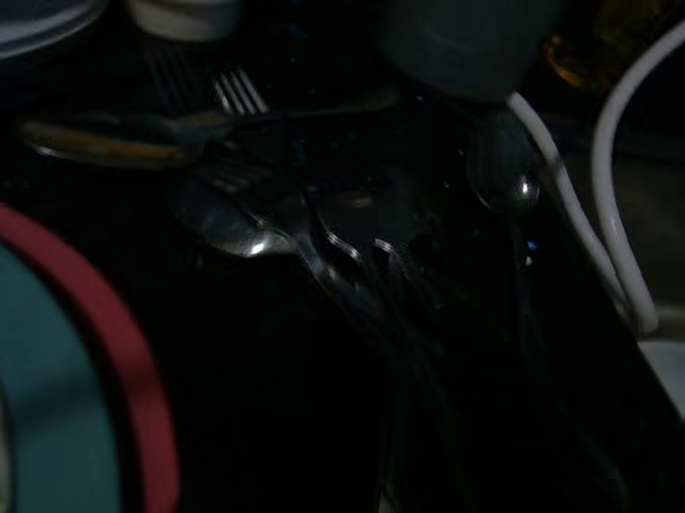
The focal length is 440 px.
viewer distance to the spot at pixel (496, 125): 22.7 centimeters
range the spot at pixel (85, 448) to the spot at pixel (496, 125): 21.9 centimeters
the spot at pixel (172, 223) / the spot at pixel (363, 261) distance: 7.0 centimeters
the spot at pixel (363, 261) vs the spot at pixel (85, 448) depth delta: 7.1 centimeters
